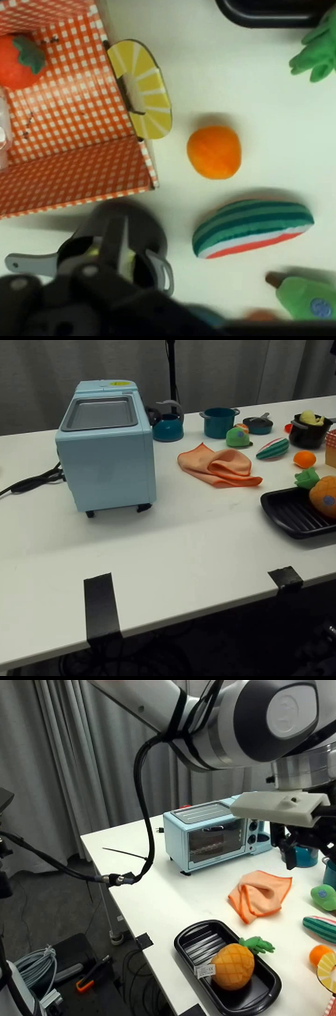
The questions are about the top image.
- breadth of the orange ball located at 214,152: 5 cm.
